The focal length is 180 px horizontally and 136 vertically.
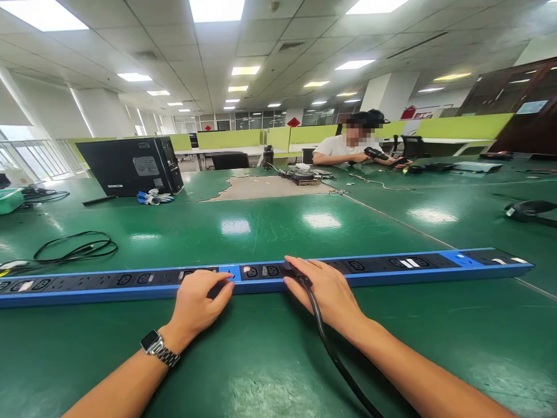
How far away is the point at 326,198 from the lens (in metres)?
0.91

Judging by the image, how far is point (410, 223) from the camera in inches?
28.99

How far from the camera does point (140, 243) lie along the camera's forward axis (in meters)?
0.46

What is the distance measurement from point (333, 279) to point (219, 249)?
290 millimetres

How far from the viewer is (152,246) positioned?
1.500 feet

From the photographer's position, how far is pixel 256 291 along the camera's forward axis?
348 millimetres

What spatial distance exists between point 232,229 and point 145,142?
0.69 meters

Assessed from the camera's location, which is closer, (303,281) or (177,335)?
(177,335)

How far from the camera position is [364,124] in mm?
1644

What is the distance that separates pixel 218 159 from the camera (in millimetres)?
1985

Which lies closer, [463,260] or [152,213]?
[463,260]

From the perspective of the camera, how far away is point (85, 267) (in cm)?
34.5

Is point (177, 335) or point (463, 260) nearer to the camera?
point (177, 335)

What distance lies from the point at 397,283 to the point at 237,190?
80.2cm

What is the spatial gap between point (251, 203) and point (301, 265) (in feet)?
1.72

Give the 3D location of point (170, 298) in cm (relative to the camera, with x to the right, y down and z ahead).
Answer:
(-19.8, 22.3, 29.3)

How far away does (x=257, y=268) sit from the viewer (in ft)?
1.21

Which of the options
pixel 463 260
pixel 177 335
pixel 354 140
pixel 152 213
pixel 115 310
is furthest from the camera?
pixel 354 140

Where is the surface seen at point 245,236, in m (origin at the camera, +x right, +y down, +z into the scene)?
(-0.102, 0.112, 0.547)

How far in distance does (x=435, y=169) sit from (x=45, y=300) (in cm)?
202.5

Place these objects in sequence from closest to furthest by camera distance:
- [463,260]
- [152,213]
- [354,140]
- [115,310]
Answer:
1. [115,310]
2. [463,260]
3. [152,213]
4. [354,140]

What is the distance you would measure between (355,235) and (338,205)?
0.26m

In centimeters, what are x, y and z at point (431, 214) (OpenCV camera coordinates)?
(52.0, 2.9, 82.7)
